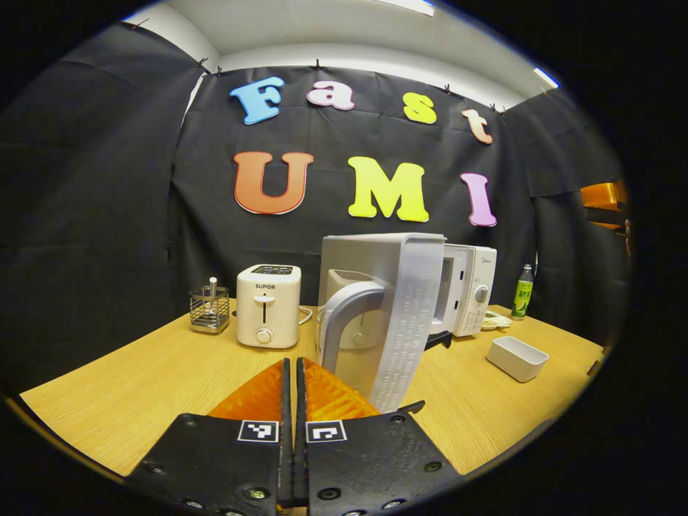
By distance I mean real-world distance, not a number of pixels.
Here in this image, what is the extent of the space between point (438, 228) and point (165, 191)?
1.075m

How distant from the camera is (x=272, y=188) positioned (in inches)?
30.74

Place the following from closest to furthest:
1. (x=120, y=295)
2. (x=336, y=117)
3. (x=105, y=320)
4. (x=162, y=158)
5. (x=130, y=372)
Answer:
(x=130, y=372), (x=105, y=320), (x=120, y=295), (x=162, y=158), (x=336, y=117)

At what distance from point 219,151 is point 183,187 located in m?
0.217

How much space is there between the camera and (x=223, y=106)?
695 millimetres

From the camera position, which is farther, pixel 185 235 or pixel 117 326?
pixel 185 235

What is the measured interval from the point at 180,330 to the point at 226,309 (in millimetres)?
123

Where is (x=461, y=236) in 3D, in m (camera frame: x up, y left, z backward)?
(0.100, -0.500, -0.878)

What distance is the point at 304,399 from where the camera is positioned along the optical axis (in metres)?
0.088

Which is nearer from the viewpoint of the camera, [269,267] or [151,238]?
[269,267]

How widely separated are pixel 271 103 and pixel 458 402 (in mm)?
1208

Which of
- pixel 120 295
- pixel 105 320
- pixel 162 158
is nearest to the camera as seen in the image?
pixel 105 320

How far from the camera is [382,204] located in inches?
33.56

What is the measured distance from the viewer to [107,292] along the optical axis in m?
0.399

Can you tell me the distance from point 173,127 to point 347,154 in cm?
73.0

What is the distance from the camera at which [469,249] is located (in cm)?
44.2

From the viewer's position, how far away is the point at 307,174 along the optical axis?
806mm

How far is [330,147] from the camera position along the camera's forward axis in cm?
82.0

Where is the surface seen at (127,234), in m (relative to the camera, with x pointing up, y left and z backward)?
(0.091, 0.672, -0.481)

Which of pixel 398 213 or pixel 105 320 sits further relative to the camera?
pixel 398 213

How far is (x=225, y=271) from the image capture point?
759mm

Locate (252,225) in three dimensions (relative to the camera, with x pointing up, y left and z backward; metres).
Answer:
(0.136, 0.325, -0.769)

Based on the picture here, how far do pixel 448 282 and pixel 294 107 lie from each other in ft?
3.118
